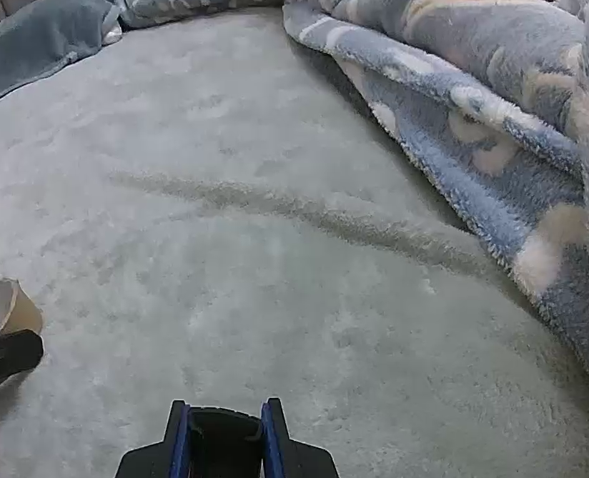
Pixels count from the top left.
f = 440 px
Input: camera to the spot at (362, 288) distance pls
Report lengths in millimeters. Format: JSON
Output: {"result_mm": 185}
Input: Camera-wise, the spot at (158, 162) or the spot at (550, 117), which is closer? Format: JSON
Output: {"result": "spot at (550, 117)"}
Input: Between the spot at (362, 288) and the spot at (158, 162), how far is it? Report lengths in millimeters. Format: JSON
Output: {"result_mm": 191}
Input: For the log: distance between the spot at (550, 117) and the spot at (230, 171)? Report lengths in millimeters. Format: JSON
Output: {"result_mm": 189}
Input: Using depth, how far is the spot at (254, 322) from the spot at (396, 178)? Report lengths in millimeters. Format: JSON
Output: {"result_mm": 122}
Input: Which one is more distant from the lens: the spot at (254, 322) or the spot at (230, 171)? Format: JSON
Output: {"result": "spot at (230, 171)"}
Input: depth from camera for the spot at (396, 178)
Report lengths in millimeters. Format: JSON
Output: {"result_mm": 246}
